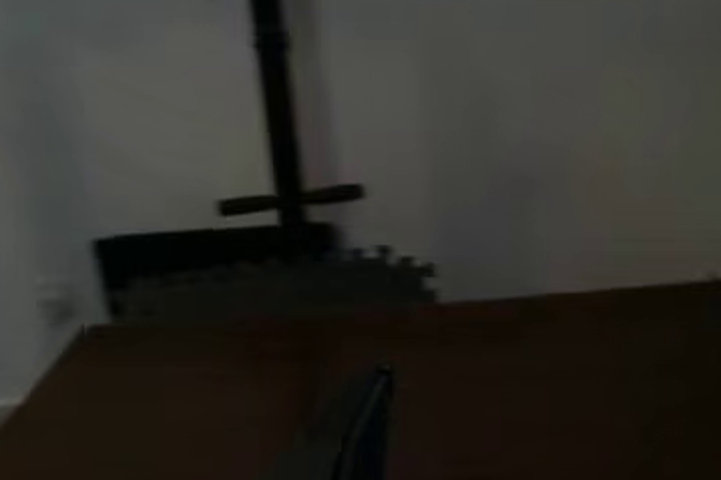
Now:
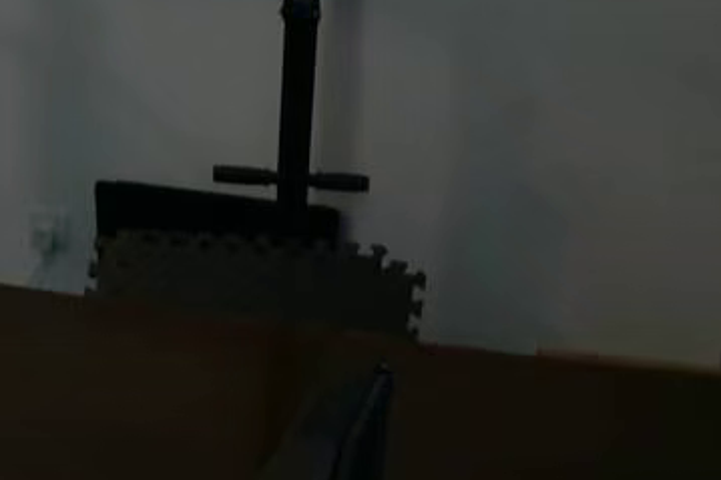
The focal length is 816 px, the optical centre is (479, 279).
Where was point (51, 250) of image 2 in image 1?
[59, 317]
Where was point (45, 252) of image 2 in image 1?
[53, 320]
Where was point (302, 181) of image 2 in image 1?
[296, 201]
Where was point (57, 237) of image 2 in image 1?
[65, 305]
